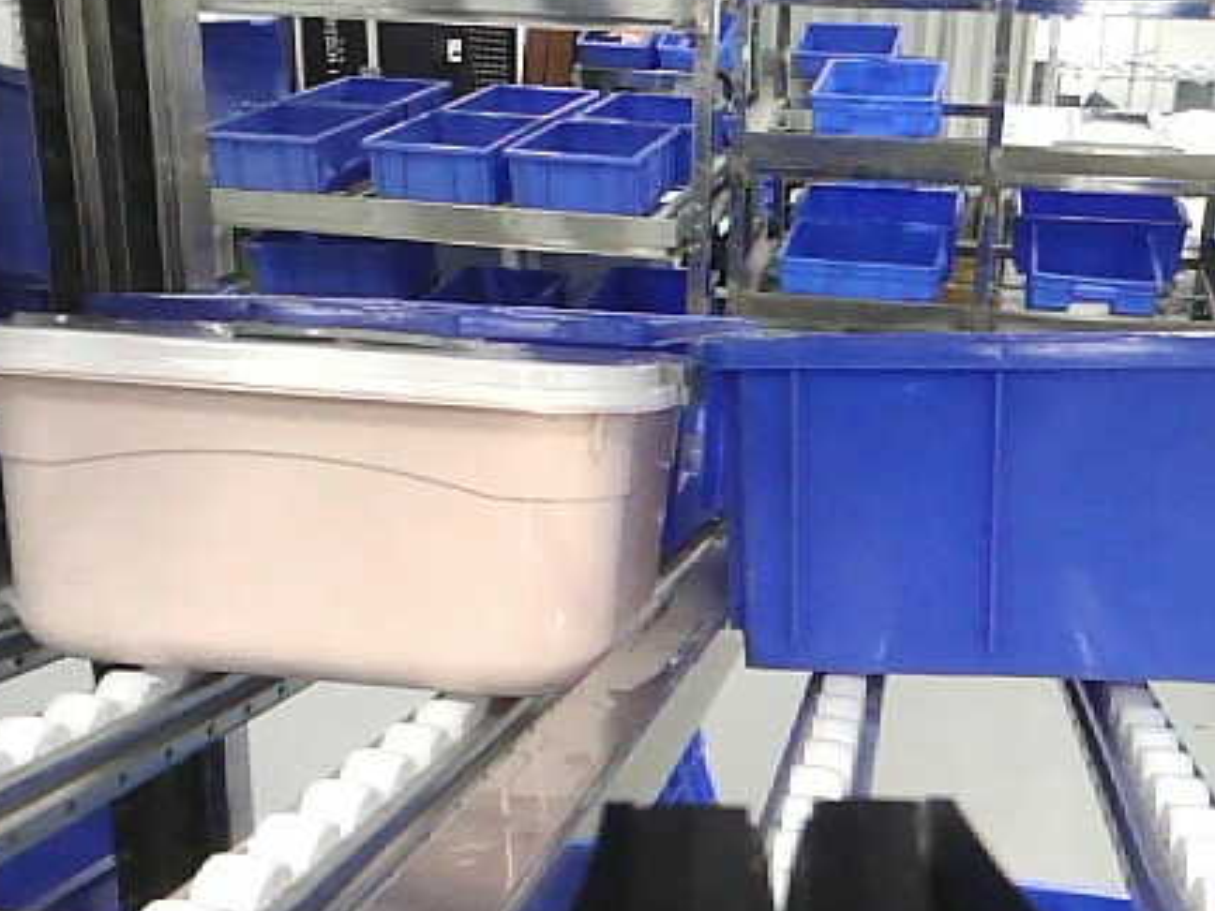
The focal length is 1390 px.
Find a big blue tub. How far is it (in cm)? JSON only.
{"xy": [1177, 510], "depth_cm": 67.1}
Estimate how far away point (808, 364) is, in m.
0.667
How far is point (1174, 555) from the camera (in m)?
0.678
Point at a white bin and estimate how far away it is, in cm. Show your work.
Pixel: (322, 510)
Opposite edges: (0, 469), (661, 523)
Size in the image = √((661 - 0)² + (523 - 469)²) = 663 px
Real size ≈ 29.1 cm
Distance = focal length × real size / size in the image = 1390 × 29.1 / 663 = 61.0 cm
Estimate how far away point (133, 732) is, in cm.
59.6
